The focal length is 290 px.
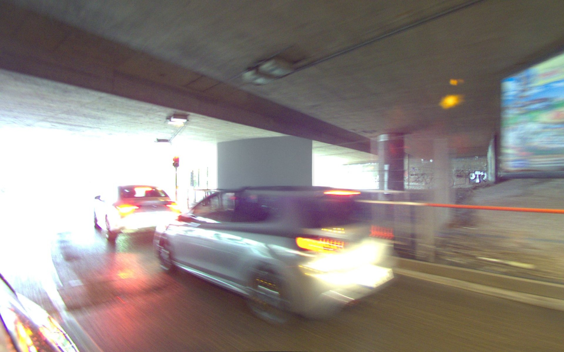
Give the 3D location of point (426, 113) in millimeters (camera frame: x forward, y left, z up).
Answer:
(13372, -6780, 2754)

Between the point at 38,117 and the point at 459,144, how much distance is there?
1173 inches

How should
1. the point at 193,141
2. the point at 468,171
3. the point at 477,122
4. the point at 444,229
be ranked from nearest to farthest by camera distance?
1. the point at 444,229
2. the point at 477,122
3. the point at 193,141
4. the point at 468,171

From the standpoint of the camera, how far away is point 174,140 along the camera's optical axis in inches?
870

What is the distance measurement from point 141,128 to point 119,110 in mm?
4455

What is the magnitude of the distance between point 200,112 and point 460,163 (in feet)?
128

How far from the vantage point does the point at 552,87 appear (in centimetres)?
681

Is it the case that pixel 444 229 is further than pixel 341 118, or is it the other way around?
pixel 341 118

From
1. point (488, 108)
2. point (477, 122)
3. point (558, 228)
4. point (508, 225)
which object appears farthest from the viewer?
point (477, 122)

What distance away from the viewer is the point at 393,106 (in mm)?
12099

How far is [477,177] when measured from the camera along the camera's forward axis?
126ft

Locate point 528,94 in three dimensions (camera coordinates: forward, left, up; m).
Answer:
(7.43, -6.37, 1.99)

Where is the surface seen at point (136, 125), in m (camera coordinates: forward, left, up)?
(16.29, 7.86, 2.65)

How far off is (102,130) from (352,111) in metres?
14.3

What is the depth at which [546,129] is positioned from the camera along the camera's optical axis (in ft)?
23.0

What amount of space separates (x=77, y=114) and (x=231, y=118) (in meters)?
7.00

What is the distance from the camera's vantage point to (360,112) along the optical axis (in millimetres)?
12924

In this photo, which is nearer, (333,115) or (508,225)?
(508,225)

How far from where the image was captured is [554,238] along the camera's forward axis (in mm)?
4895

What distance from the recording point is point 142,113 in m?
13.5

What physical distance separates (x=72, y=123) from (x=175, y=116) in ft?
20.1

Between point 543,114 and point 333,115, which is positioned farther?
point 333,115

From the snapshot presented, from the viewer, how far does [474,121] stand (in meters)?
15.7
